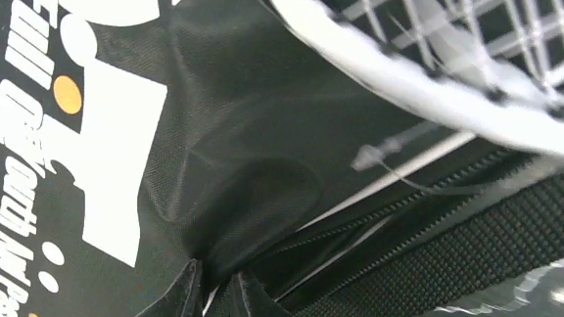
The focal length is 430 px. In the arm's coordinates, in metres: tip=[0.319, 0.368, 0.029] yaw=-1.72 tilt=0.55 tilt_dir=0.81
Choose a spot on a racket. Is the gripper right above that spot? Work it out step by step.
Racket: at (496, 54)
Spot straight below the gripper: (228, 258)
Gap right in the picture ≈ 0.064 m
Gap up in the picture ≈ 0.078 m
Picture right, in the arm's axes = (cos(yaw), sin(yaw)) = (cos(-1.72), sin(-1.72)) = (-0.149, -0.989)
Picture up, in the arm's axes = (-sin(yaw), cos(yaw)) = (0.989, -0.149)
Move = gap right * picture right + gap up * picture up = 0.064 * (-0.149, -0.989) + 0.078 * (0.989, -0.149) = (0.068, -0.075) m
New position = tip + move = (0.319, 0.368) + (0.068, -0.075) = (0.387, 0.293) m
Distance to move = sqrt(0.068^2 + (-0.075)^2) = 0.101 m
Lined up (within 0.02 m)? 0.101 >= 0.02, so no
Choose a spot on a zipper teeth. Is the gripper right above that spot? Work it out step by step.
Zipper teeth: at (499, 155)
Spot straight below the gripper: (228, 258)
Gap right in the picture ≈ 0.072 m
Gap up in the picture ≈ 0.055 m
Picture right, in the arm's axes = (cos(yaw), sin(yaw)) = (cos(-1.72), sin(-1.72)) = (-0.149, -0.989)
Picture up, in the arm's axes = (-sin(yaw), cos(yaw)) = (0.989, -0.149)
Move = gap right * picture right + gap up * picture up = 0.072 * (-0.149, -0.989) + 0.055 * (0.989, -0.149) = (0.044, -0.079) m
New position = tip + move = (0.319, 0.368) + (0.044, -0.079) = (0.363, 0.289) m
Distance to move = sqrt(0.044^2 + (-0.079)^2) = 0.090 m
Lined up (within 0.02 m)? 0.090 >= 0.02, so no
